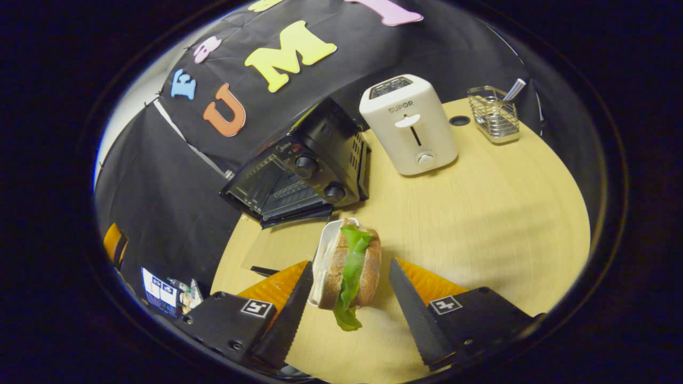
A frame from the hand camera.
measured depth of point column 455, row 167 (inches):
9.0
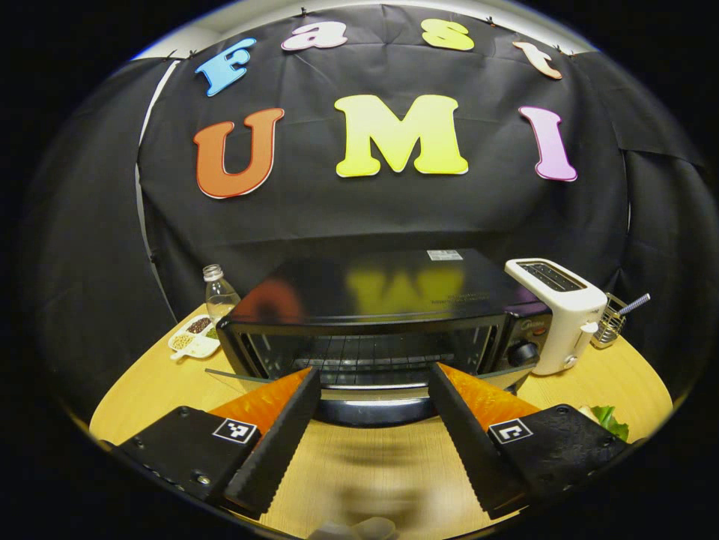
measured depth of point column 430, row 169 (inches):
22.1
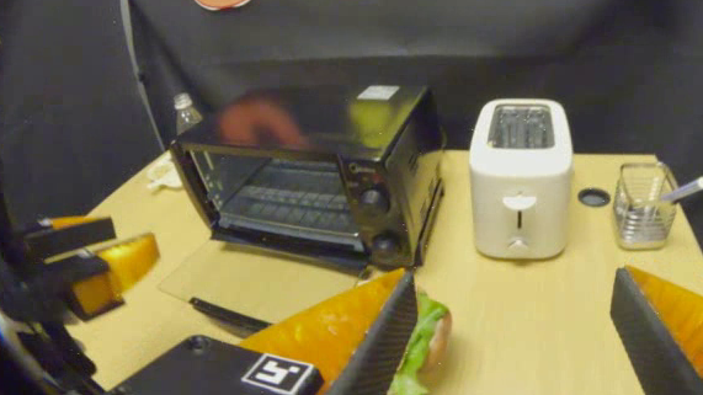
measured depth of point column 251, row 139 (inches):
19.0
